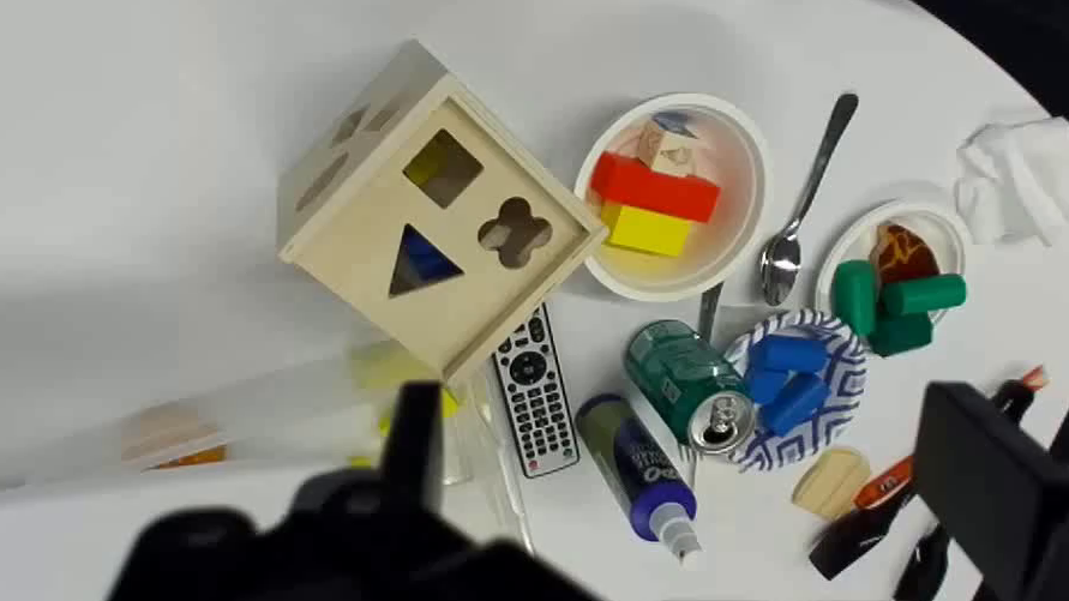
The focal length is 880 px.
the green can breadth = 6.3 cm
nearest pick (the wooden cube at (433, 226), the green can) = the wooden cube
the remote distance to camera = 69.7 cm
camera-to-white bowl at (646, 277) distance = 65.8 cm
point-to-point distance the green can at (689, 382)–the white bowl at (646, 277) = 8.4 cm
